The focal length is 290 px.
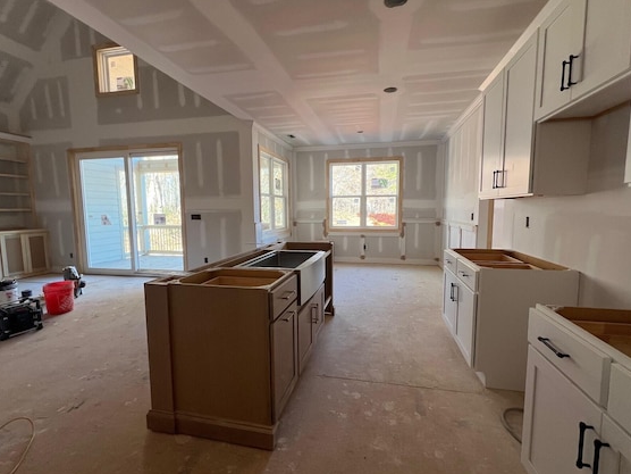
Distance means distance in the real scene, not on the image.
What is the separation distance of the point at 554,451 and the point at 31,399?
301 centimetres

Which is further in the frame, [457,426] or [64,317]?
[64,317]

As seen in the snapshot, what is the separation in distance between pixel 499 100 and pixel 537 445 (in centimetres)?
254

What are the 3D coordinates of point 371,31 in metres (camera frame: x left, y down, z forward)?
(-0.45, -1.63, 2.29)

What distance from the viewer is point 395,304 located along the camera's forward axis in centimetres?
384

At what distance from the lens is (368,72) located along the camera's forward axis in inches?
117

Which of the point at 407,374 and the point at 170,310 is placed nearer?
the point at 170,310

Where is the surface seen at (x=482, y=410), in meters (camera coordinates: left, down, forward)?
(-1.07, 1.11, 1.86)

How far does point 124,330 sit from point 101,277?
2951mm

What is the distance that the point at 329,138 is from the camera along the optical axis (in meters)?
5.79

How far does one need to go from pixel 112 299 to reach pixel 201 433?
331cm

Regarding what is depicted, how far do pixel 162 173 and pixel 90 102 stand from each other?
2.10 m

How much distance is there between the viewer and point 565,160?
1.95 m

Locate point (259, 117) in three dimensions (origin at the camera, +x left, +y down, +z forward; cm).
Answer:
(86, -185, 451)

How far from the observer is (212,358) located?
1640 millimetres

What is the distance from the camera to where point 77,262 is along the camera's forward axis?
18.7 ft

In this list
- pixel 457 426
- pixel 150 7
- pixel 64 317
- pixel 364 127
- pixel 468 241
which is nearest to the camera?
pixel 457 426

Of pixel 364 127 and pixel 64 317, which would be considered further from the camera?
pixel 364 127

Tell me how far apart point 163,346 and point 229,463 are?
70cm

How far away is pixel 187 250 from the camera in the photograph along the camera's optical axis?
17.2 ft

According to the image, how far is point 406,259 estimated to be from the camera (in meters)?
6.34

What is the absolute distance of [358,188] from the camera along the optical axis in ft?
21.3

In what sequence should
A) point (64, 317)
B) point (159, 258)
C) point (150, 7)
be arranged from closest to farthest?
point (150, 7) < point (64, 317) < point (159, 258)
